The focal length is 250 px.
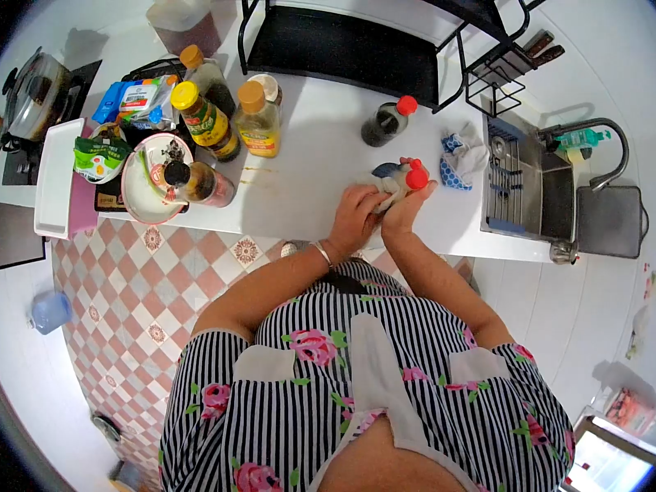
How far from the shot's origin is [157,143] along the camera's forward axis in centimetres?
38.9

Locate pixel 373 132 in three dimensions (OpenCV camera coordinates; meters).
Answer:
(0.089, -0.228, 0.466)

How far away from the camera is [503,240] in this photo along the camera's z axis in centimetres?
65.5

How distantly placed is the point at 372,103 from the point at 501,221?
0.584 m

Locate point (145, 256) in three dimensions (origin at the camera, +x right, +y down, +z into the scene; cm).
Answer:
(-112.6, 7.9, 125.5)

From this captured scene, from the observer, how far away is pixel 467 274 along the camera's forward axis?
1.623 metres

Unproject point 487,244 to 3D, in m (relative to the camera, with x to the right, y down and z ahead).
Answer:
(0.469, 0.002, 0.636)

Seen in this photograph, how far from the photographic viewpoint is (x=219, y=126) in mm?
341

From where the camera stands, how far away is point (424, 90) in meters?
0.523

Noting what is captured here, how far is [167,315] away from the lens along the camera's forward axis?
1269 millimetres

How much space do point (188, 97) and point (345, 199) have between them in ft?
0.947

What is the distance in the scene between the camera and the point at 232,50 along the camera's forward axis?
45.9 centimetres

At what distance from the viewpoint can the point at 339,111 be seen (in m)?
0.525

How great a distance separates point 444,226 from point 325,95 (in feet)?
1.483

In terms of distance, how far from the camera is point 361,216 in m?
0.408
